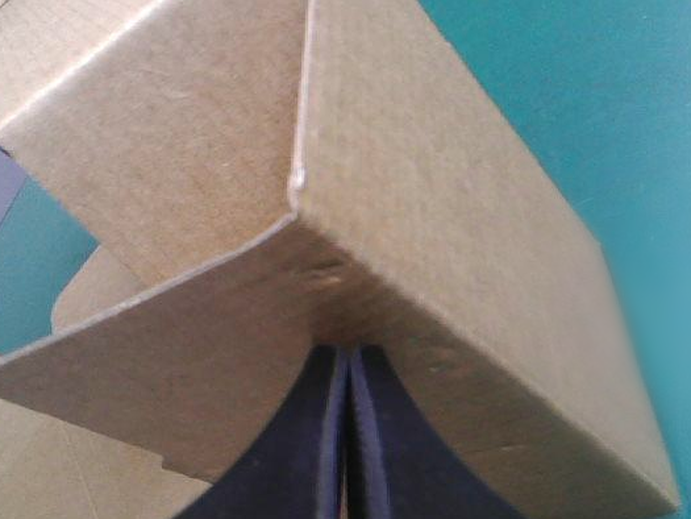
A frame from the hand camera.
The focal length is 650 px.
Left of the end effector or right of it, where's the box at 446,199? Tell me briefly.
Right, as far as I can tell.
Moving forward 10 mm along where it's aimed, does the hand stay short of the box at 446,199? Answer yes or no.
yes
